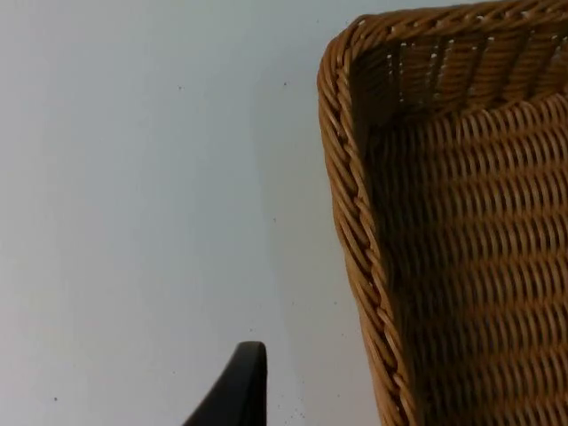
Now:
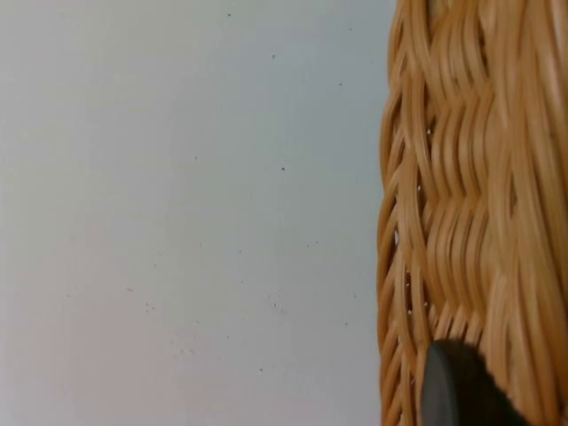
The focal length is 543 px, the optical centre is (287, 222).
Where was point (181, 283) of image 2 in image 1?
[288, 344]
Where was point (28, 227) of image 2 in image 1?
[143, 311]
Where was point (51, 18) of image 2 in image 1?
[139, 126]
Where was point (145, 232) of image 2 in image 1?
[246, 298]
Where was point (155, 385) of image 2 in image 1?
out of view
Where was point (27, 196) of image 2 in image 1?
[139, 283]
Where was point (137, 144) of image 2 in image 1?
[226, 217]
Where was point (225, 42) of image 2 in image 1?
[293, 106]
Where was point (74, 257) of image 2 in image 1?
[185, 333]
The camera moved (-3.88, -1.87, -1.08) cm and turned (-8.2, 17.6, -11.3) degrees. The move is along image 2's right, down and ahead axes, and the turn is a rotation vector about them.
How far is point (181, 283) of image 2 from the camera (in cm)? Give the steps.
In image 1: (288, 344)
Lens distortion: small
Without the rotation = (288, 344) rotated by (8.2, -17.6, 11.3) degrees = (101, 249)
Shift in x = 101 - 181 = -80 px
Pixels from centre = 101 - 287 = -186 px
Depth = (focal length * move right - pixels from centre * move ahead) / shift = (543 * (-3.88) - (-186) * (-1.08)) / (-80) = (-2106.84 - 200.88) / (-80) = -2307.72 / (-80) = 28.8 cm
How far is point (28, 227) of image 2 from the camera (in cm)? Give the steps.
In image 1: (143, 311)
Lens distortion: small
Without the rotation = (143, 311) rotated by (8.2, -17.6, 11.3) degrees = (-64, 188)
Shift in x = -64 - 28 = -92 px
Pixels from centre = -64 - 287 = -351 px
Depth = (focal length * move right - pixels from centre * move ahead) / shift = (543 * (-3.88) - (-351) * (-1.08)) / (-92) = (-2106.84 - 379.08) / (-92) = -2485.92 / (-92) = 27.0 cm
